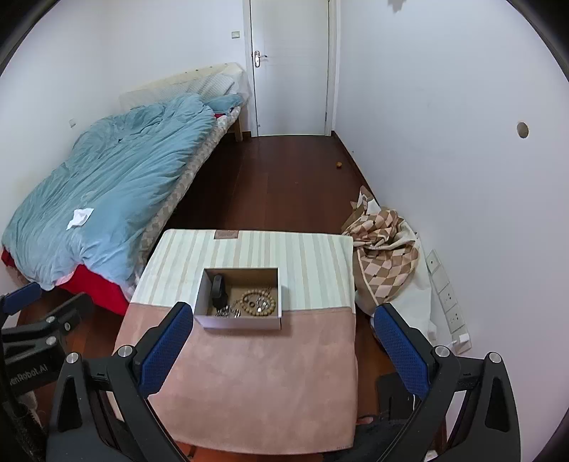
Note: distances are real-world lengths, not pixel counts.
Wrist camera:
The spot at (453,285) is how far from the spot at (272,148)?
200.2 cm
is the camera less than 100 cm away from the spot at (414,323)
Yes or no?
yes
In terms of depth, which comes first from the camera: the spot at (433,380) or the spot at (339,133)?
the spot at (433,380)
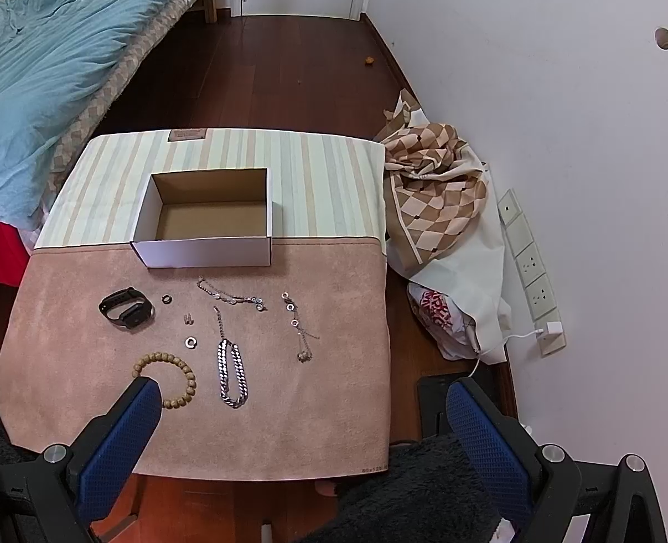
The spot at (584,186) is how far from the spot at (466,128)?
54.9 cm
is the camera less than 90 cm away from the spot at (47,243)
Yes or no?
yes
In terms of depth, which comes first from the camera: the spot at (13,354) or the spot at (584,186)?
the spot at (13,354)
